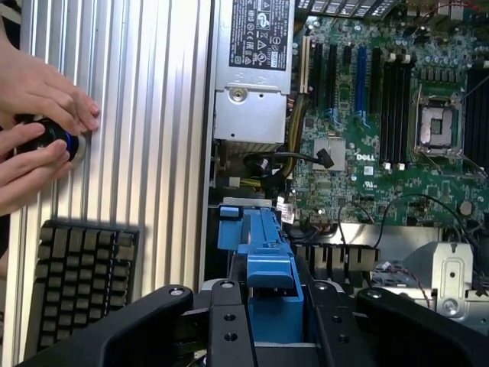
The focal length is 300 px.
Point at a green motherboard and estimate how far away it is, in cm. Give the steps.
Location: (440, 57)
Edge pixels: (390, 23), (390, 202)
Apparent size = 202 − 23 = 179 px
Real size ≈ 25.4 cm
Distance = focal length × real size ÷ apparent size = 300 × 25.4 ÷ 179 = 42.6 cm
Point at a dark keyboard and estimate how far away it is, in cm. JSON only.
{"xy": [85, 263], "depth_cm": 38.7}
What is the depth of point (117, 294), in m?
0.389
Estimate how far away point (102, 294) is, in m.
0.385
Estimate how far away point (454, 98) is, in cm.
42.6
